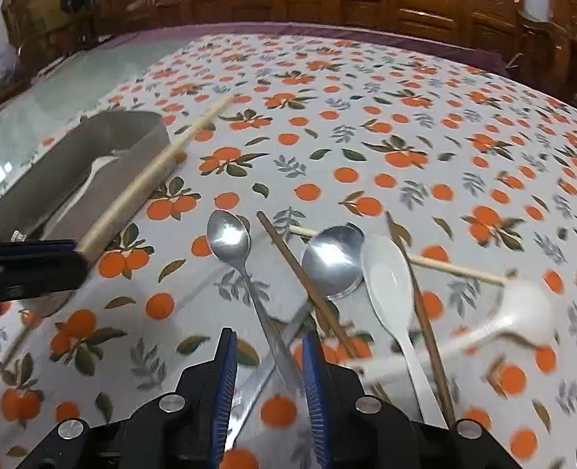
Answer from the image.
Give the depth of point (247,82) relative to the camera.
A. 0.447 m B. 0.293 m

A

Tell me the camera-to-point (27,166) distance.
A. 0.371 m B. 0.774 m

A

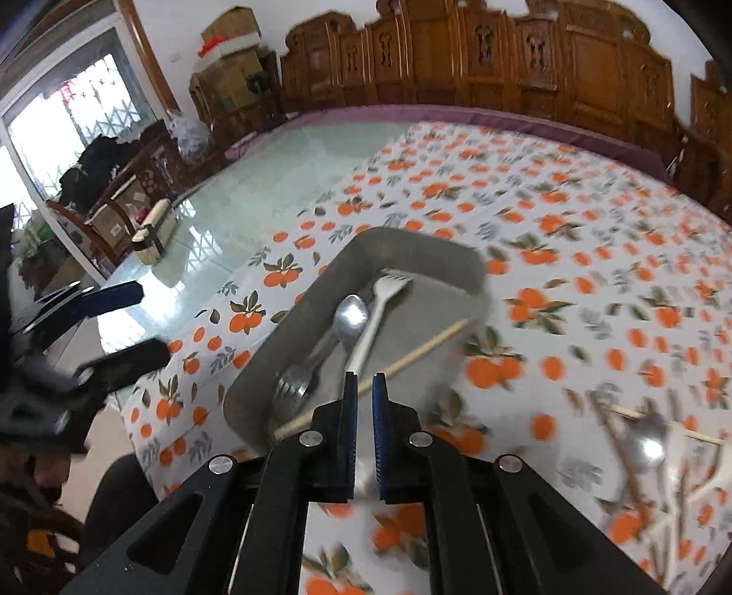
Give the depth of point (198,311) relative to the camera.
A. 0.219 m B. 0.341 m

B

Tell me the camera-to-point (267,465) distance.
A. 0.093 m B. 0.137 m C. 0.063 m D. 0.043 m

C

